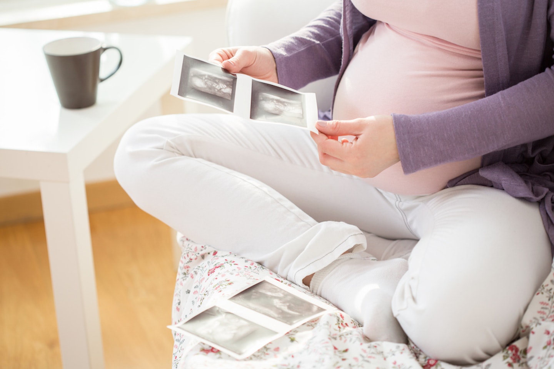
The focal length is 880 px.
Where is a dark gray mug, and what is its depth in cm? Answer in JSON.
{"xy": [77, 69], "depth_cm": 128.4}
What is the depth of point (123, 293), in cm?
165.5
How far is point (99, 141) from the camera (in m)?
1.299
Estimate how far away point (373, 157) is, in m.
1.069
